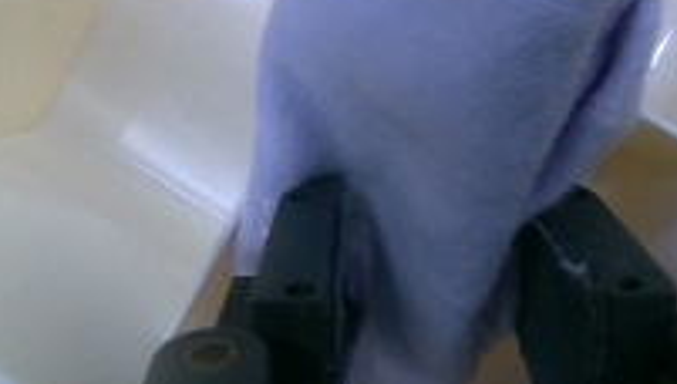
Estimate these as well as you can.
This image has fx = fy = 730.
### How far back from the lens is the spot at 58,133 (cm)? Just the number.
15.8

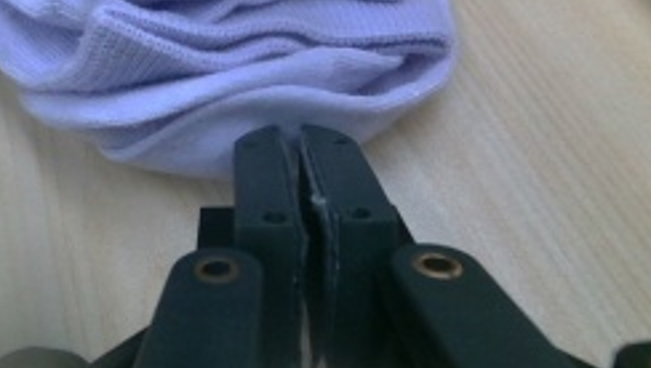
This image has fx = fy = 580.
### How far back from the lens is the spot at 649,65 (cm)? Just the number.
13.5

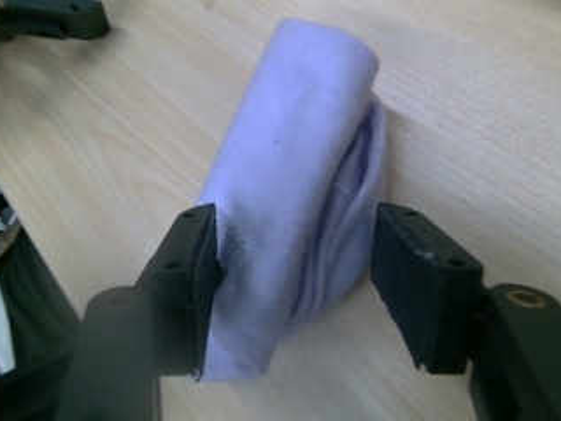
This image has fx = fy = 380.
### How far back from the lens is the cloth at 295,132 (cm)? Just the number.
10.2

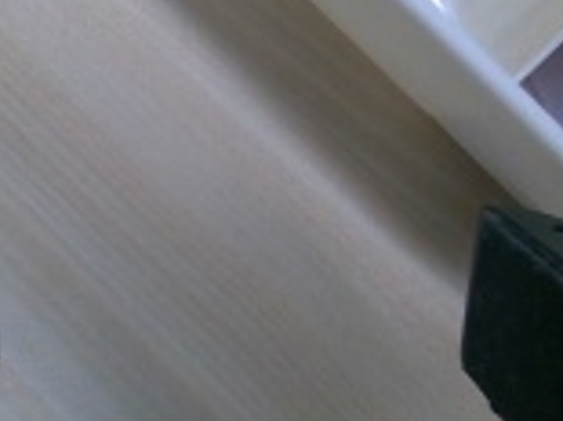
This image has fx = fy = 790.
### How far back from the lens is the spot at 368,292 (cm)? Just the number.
18.1

